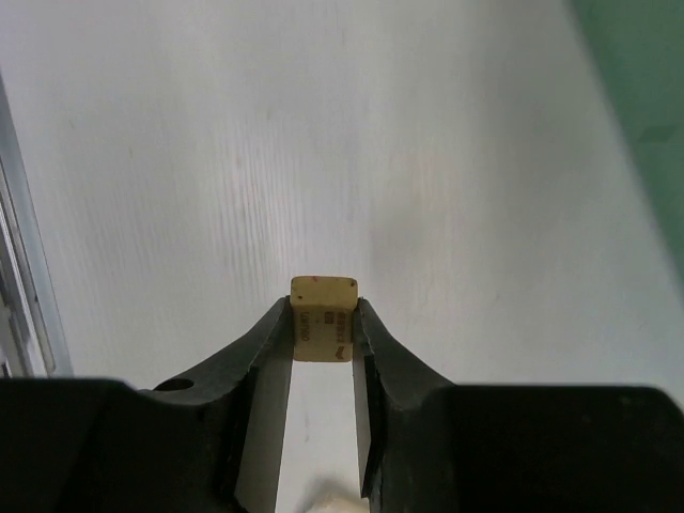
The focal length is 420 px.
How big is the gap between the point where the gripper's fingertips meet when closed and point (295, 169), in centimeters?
12.8

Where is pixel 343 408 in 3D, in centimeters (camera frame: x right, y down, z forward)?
(0.1, 9.8, 28.1)

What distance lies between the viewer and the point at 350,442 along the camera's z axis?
0.960 feet

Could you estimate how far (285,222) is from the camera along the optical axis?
0.850 feet

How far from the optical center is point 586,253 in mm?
254

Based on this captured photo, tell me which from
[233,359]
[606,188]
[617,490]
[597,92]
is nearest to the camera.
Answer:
[617,490]

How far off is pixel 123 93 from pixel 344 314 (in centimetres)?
20.8

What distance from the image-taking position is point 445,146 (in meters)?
0.25

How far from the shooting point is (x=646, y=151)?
0.684 feet

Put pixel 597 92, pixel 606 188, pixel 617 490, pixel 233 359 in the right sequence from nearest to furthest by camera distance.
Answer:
pixel 617 490
pixel 233 359
pixel 597 92
pixel 606 188

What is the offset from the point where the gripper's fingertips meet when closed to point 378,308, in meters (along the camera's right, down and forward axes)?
(0.029, 0.012, 0.117)

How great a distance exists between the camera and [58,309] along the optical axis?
0.28m

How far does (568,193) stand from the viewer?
0.812ft

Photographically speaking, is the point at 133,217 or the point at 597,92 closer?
the point at 597,92

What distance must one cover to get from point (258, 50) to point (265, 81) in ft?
0.06

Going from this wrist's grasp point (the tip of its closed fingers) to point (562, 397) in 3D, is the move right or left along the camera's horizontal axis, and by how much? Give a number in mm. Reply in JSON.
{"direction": "right", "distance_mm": 24}

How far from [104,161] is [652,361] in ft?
1.21

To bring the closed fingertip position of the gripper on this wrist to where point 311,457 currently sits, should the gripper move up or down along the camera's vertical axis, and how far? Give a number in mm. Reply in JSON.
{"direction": "down", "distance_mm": 119}

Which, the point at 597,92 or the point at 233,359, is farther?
the point at 597,92

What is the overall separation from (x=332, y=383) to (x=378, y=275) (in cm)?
7.9

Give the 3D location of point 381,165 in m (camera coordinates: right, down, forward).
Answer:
(0.023, -0.058, 0.250)

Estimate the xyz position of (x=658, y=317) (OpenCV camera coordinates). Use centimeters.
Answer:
(19.8, 3.4, 25.8)

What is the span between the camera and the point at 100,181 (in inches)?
10.23

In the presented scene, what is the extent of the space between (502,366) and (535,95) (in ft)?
0.55

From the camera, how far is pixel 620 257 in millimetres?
253

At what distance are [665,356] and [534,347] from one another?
8.2 centimetres
